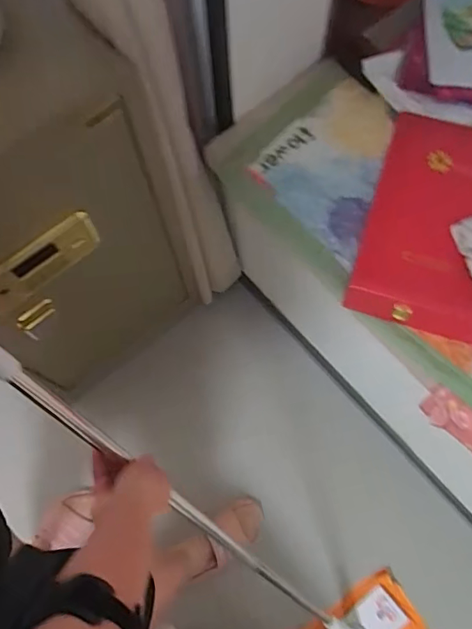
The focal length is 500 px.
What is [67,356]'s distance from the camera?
54.65 inches

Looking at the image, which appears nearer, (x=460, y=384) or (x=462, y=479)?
(x=460, y=384)

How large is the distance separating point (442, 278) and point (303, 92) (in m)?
0.424

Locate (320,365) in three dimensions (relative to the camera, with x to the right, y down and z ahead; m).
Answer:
(0.234, 0.142, 1.356)

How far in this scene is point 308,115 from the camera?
87.8 centimetres

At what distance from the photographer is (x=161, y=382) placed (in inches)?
55.93

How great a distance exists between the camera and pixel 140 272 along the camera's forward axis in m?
1.317

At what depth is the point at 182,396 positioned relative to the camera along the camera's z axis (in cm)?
142.6

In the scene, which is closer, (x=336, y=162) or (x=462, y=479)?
(x=336, y=162)

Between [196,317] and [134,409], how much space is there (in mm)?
324

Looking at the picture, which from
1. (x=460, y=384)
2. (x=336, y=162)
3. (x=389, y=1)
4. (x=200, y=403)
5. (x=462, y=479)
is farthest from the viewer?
(x=200, y=403)

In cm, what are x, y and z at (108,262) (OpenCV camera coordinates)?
(-32.8, -13.0, 129.5)

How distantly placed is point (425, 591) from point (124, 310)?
1084 mm

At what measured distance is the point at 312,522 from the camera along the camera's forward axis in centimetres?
134.6

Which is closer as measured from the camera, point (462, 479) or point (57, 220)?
point (57, 220)

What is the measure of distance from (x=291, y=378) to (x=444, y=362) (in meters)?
0.678

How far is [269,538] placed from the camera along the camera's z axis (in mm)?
1360

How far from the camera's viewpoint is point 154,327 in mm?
1387

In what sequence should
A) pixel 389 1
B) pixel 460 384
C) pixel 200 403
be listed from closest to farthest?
pixel 460 384
pixel 389 1
pixel 200 403

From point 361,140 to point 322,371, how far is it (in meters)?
0.668

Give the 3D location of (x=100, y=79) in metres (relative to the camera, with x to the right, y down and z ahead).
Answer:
(-0.169, -0.293, 0.646)

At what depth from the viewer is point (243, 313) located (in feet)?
4.469

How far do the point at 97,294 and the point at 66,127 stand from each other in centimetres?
72.5
